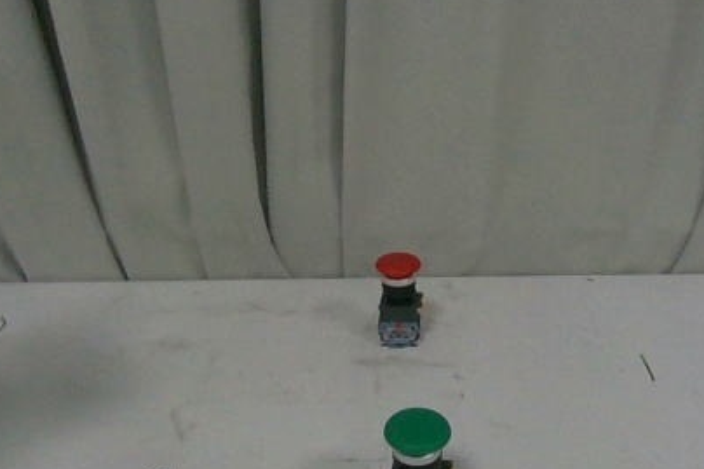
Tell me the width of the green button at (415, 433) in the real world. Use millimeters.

I'd put it at 37 millimeters.

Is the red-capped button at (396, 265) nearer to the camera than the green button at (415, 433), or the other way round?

Looks like the green button.

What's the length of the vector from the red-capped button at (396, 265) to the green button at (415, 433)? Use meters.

The distance is about 0.217 meters.

